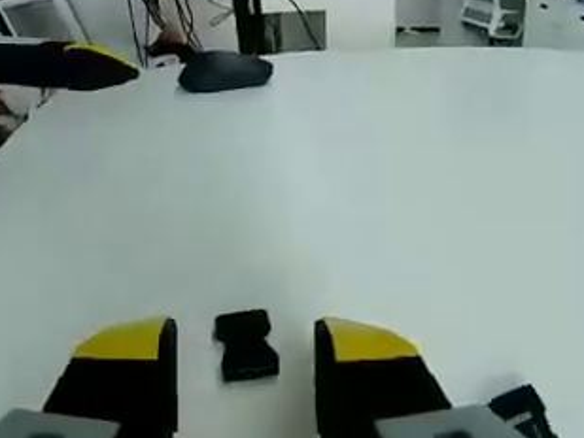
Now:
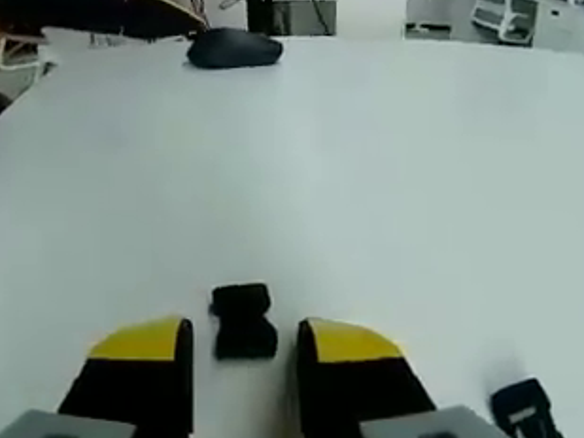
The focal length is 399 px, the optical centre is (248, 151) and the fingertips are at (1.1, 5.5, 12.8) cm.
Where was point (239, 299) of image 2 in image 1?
[241, 325]
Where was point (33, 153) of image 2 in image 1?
[32, 186]
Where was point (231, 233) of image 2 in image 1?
[227, 253]
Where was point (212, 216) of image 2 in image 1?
[209, 239]
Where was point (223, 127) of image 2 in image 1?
[216, 150]
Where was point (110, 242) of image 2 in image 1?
[111, 270]
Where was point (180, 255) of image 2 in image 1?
[180, 279]
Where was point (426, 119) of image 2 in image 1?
[418, 130]
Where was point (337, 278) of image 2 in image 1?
[334, 293]
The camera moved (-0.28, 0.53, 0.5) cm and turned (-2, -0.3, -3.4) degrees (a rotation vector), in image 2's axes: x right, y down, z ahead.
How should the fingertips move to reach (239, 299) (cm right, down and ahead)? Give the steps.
Match in image 1: (241, 325)
Lens distortion: too large to triangulate
Depth by eye ≈ 13.7 cm
Right of the camera ≈ -0.3 cm
Down from the camera ≈ 5.3 cm
From the fingertips = (right, down, depth) − fingertips = (-0.3, 5.3, 13.7) − (1.1, 5.5, 12.8) = (-1.4, -0.2, 0.9) cm
Would the fingertips close on that exact spot? maybe
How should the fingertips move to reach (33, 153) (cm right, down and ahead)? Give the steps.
Match in image 1: (32, 186)
Lens distortion: too large to triangulate
Depth by eye ≈ 25.1 cm
Right of the camera ≈ -15.1 cm
Down from the camera ≈ 0.2 cm
From the fingertips = (right, down, depth) − fingertips = (-15.1, 0.2, 25.1) − (1.1, 5.5, 12.8) = (-16.2, -5.3, 12.3) cm
Would the fingertips close on that exact spot? no
